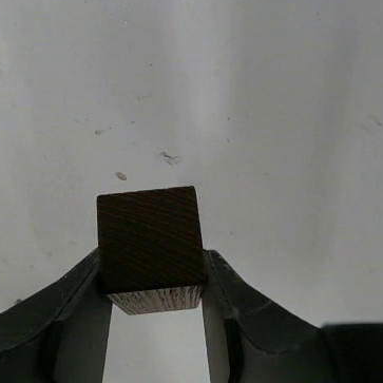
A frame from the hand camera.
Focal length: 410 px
The z-distance from the camera to the dark brown wooden cube at column 150, row 239 is 5 inches.
As far as I can tell, pixel column 175, row 317 is 10 inches from the camera.
For pixel column 251, row 187 versus pixel column 189, row 292, the deeper object is pixel column 251, row 187.
Pixel column 175, row 326 has a depth from the camera of 10 inches.
Subtracting the depth of pixel column 227, row 380 from that of pixel column 190, row 362 gives 8 inches.
The distance between the lens and pixel column 39, row 322 is 3 inches.
